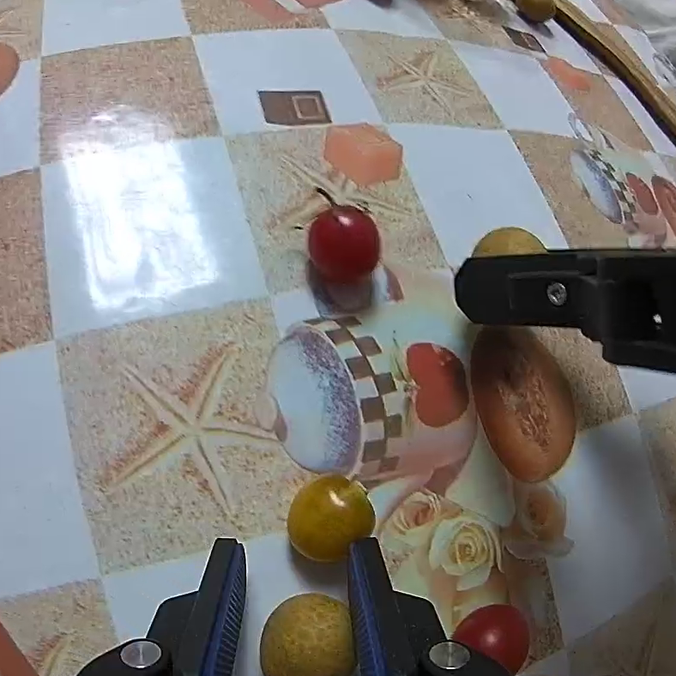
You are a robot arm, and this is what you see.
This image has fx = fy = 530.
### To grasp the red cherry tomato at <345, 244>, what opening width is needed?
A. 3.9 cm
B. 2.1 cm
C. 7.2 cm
B.

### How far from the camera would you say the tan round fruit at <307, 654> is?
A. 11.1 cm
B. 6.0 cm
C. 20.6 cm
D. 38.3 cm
A.

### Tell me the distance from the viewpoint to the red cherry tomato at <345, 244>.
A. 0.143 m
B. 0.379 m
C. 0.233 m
A.

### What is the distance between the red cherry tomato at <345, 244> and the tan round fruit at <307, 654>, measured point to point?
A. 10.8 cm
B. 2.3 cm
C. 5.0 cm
A.

